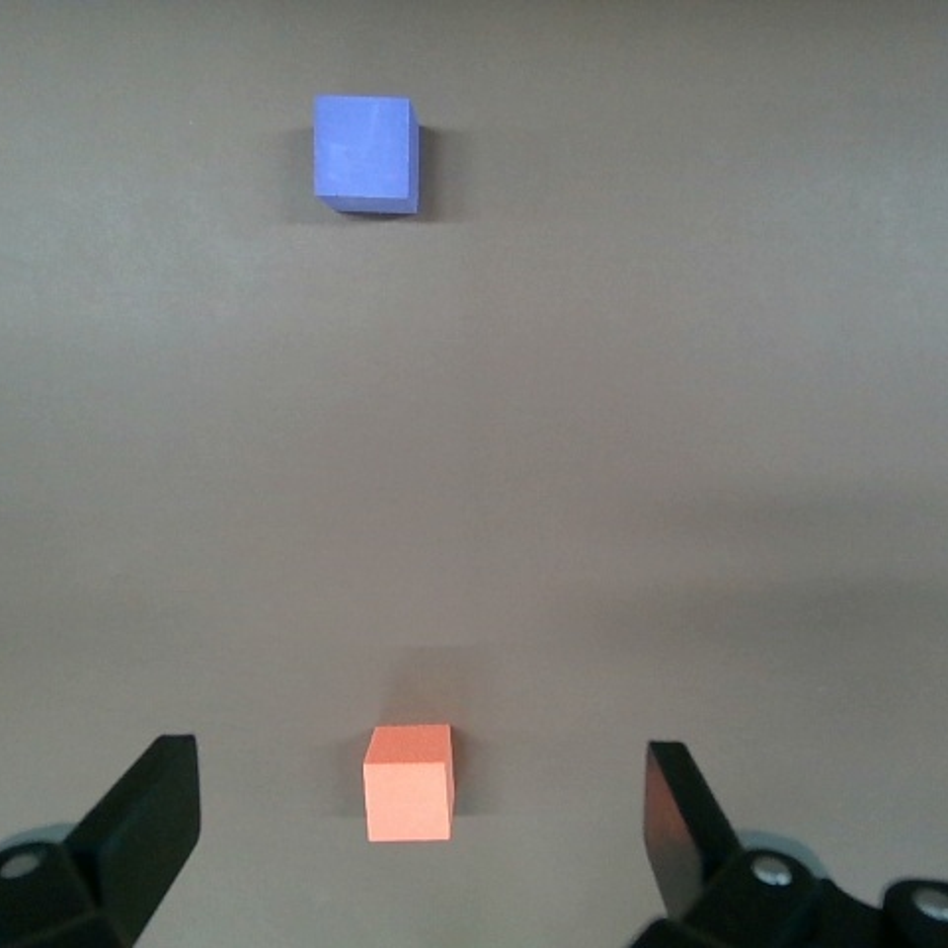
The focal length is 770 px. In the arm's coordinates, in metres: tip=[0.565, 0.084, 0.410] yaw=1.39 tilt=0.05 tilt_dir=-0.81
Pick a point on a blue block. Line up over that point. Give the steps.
Blue block: pixel (366, 133)
Where the gripper would land: (474, 472)
Gap right in the picture ≈ -0.063 m
Gap up in the picture ≈ 0.225 m
Picture right, in the arm's axes = (cos(yaw), sin(yaw)) = (cos(1.39), sin(1.39)) = (0.180, 0.984)
Picture up, in the arm's axes = (-sin(yaw), cos(yaw)) = (-0.984, 0.180)
Move = gap right × picture right + gap up × picture up = -0.063 × (0.180, 0.984) + 0.225 × (-0.984, 0.180) = (-0.233, -0.021) m
Target = tip + move = (0.565, 0.084) + (-0.233, -0.021) = (0.332, 0.063) m
Distance to move = √((-0.233)² + (-0.021)²) = 0.234 m
Lined up before moving (within 0.02 m)? 0.234 ≥ 0.02, so no
